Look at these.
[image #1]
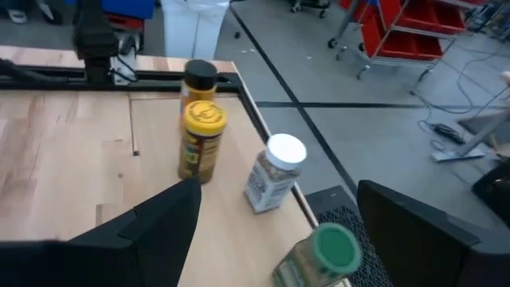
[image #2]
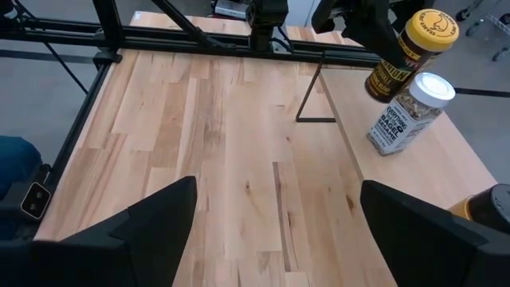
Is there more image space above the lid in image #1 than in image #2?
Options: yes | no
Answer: yes
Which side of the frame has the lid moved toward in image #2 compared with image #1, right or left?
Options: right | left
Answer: right
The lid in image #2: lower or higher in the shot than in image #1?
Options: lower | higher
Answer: higher
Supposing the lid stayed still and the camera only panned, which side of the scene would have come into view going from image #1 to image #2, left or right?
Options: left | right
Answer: left
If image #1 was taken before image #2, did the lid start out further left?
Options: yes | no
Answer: yes
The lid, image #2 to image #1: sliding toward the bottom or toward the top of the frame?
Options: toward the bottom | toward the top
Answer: toward the bottom
